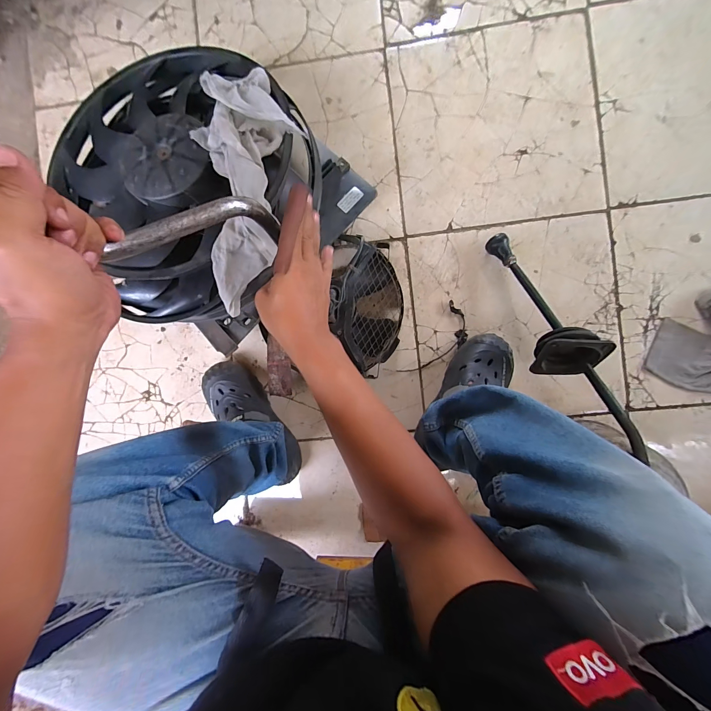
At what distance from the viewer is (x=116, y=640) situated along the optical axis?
0.244 metres

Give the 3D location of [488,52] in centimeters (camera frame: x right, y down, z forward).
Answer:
(25.7, -58.6, 59.9)

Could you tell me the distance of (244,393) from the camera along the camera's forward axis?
0.625 meters

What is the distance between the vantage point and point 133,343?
0.694 metres

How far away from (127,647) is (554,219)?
844mm

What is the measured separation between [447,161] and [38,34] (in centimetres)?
90.8

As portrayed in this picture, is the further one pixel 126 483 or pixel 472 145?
pixel 472 145

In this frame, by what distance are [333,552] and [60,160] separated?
841 millimetres

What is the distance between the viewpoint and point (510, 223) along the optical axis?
2.035 ft

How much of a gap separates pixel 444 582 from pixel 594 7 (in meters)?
0.959

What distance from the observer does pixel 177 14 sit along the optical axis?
0.641 meters

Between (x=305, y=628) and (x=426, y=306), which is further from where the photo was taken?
(x=426, y=306)

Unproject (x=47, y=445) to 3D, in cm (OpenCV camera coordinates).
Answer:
(-20.3, 5.9, 20.4)

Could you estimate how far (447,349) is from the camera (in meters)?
0.637

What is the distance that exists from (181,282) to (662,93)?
36.66 inches

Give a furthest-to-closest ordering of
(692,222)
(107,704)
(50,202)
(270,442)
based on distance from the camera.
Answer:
(692,222), (270,442), (107,704), (50,202)

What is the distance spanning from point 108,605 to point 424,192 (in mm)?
734

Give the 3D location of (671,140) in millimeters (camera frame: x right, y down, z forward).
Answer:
(589, -400, 578)

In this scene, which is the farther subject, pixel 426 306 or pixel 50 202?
pixel 426 306

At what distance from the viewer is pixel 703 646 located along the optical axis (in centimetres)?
16.1

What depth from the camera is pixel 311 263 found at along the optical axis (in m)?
0.333

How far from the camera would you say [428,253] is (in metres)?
0.639

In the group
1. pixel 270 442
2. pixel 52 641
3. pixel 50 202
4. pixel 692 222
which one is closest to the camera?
pixel 50 202
